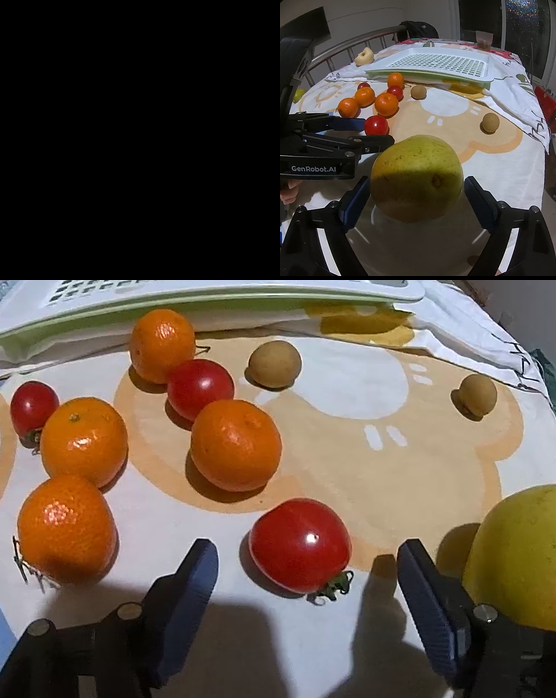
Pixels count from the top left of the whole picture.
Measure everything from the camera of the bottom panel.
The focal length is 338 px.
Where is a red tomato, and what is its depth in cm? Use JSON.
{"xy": [301, 554], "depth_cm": 10.3}
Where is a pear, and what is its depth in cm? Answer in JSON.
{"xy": [552, 557], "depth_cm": 8.3}
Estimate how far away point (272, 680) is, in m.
0.10
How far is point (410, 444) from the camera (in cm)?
17.4
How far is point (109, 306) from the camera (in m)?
0.15
